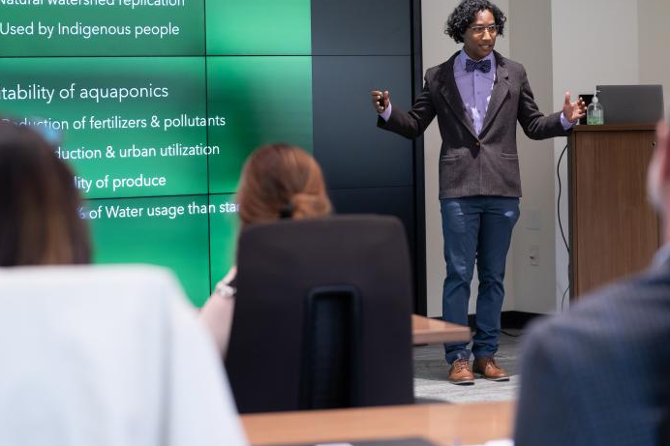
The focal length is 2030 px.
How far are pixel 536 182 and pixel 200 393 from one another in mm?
11033

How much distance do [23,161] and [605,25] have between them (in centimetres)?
1090

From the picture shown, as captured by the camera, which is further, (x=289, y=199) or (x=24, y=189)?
(x=289, y=199)

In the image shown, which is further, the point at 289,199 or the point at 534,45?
the point at 534,45

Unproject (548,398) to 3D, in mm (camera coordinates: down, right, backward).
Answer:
(160, 195, -1862)

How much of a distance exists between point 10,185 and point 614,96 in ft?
29.8

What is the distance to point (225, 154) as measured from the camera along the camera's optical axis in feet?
36.5

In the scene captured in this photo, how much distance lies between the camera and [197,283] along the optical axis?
11.1 metres

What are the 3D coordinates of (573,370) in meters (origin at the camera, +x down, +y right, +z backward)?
(0.13, 0.22, -1.84)

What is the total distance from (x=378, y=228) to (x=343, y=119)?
23.5 feet

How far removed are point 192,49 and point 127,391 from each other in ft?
29.9

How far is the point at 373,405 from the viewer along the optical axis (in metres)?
4.47

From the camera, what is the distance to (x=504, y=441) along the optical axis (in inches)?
123

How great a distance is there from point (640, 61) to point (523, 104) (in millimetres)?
3025

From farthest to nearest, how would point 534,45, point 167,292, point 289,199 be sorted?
point 534,45, point 289,199, point 167,292

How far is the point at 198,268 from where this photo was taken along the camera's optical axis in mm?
11059

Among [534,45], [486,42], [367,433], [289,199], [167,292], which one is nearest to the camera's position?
[167,292]

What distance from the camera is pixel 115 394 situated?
1.95m

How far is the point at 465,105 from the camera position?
34.8ft

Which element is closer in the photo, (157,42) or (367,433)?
(367,433)

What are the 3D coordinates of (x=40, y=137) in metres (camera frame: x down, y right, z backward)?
(-0.09, -0.33, -2.26)

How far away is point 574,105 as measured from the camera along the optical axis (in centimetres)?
1021

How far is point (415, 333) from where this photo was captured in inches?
199
